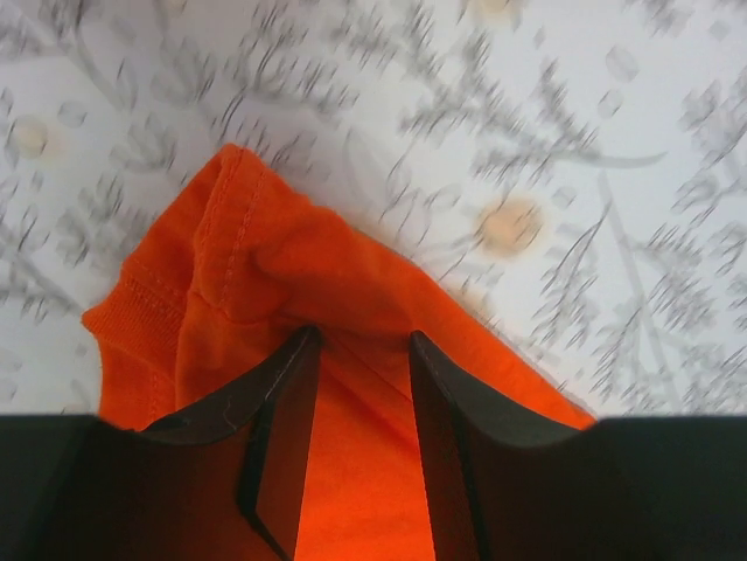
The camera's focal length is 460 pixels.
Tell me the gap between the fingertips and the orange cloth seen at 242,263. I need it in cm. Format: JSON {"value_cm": 4.5}
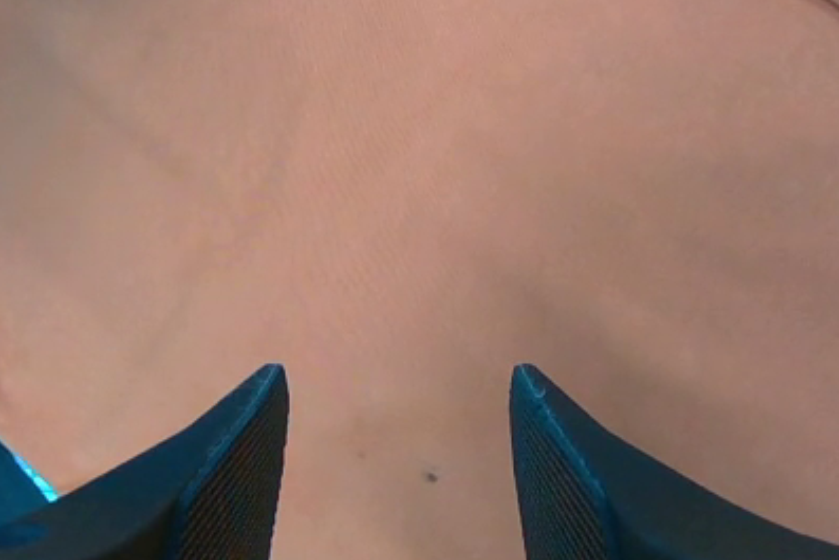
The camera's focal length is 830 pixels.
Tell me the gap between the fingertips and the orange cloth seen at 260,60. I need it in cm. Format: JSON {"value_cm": 13.6}
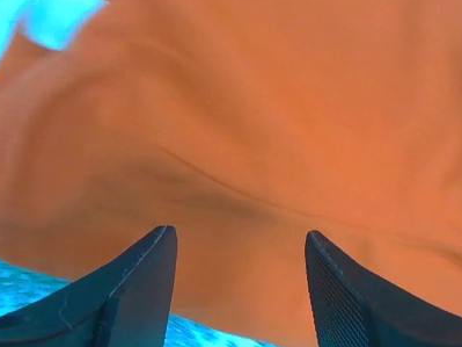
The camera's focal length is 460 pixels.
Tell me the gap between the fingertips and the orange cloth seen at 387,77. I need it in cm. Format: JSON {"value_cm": 9.8}
